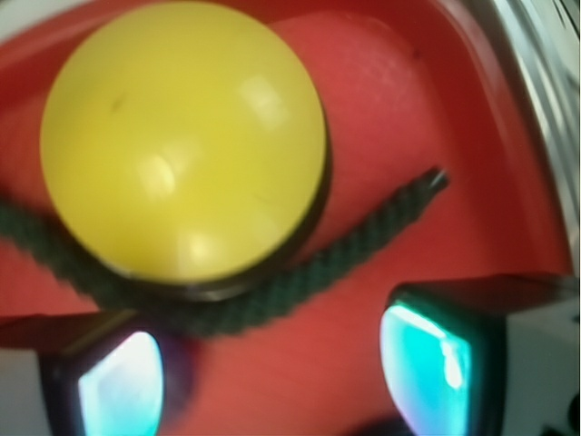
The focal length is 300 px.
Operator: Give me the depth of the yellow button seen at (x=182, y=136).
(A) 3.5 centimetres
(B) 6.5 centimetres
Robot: B
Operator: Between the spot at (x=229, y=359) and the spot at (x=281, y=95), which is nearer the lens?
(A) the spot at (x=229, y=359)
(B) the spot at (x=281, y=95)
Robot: B
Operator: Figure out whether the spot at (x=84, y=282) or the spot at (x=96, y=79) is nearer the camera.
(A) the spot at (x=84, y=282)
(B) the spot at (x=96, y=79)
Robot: B
